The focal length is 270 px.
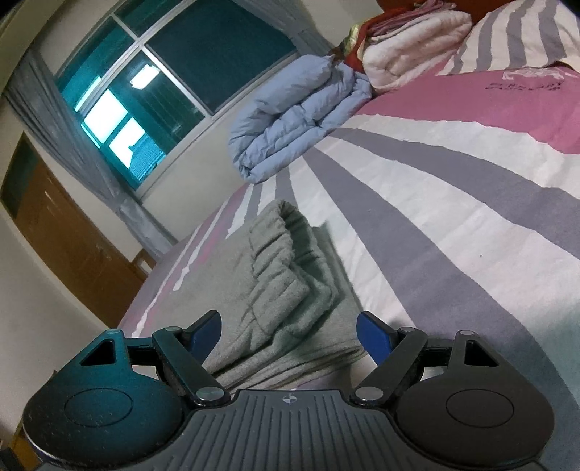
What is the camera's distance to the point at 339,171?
1.426ft

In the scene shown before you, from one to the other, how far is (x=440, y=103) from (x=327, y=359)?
45.8 cm

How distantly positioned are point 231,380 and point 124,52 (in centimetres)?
222.3

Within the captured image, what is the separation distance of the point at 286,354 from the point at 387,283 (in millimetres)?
90

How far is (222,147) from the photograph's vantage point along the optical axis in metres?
1.643

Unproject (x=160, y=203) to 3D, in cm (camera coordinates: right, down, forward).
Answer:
(-93.1, -33.5, 173.5)

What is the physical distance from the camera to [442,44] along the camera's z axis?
0.592 meters

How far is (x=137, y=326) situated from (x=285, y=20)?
1803 millimetres

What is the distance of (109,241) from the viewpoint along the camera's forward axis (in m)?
1.756

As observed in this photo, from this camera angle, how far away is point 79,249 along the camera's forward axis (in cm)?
172.9

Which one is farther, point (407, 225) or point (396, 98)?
point (396, 98)

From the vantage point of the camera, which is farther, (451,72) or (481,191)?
(451,72)

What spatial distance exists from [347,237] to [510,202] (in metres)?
0.166

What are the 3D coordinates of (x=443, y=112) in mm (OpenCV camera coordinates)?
(239, -218, 334)

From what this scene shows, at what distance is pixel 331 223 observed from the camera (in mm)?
323

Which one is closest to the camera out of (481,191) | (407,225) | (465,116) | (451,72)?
(481,191)

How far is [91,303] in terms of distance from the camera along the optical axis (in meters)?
1.943

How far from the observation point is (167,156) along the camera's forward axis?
1637mm

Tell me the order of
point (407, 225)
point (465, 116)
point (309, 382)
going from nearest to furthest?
1. point (309, 382)
2. point (407, 225)
3. point (465, 116)

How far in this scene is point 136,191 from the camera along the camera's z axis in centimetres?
169.4

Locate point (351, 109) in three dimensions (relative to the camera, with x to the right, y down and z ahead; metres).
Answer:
(0.191, -0.450, 0.758)

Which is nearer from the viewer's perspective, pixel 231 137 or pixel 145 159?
pixel 231 137

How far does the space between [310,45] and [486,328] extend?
5.854 feet
